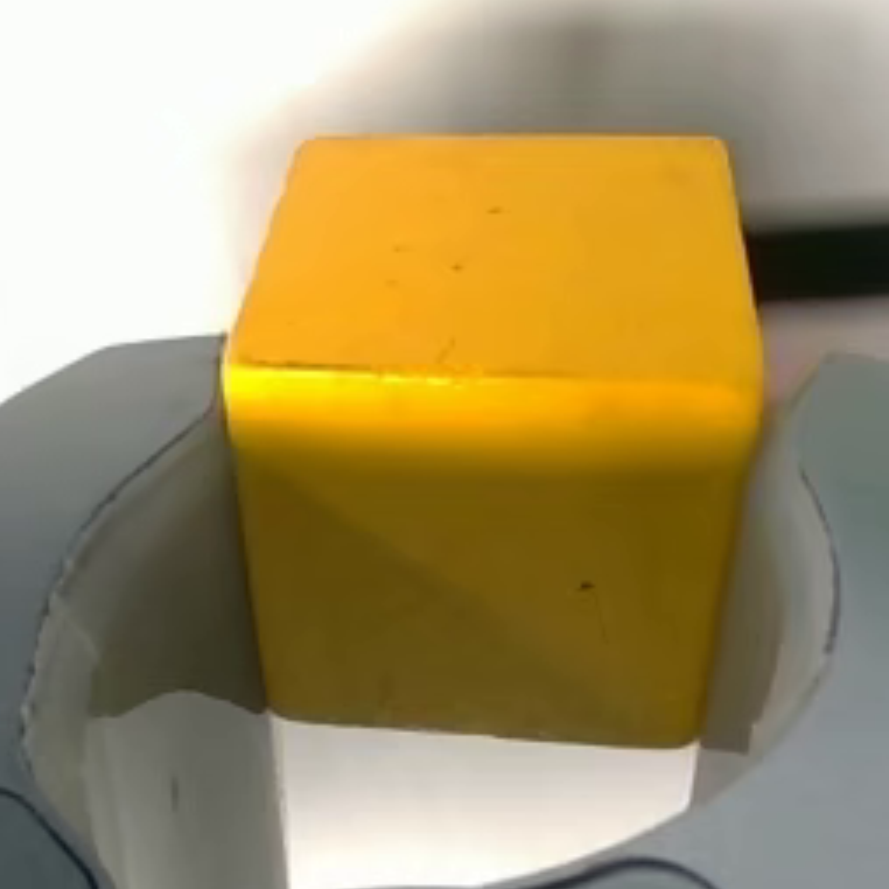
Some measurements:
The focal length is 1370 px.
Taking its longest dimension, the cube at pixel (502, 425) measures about 6 centimeters.
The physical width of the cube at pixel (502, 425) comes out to 4 centimeters.
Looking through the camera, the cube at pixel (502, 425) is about 10 centimeters away.
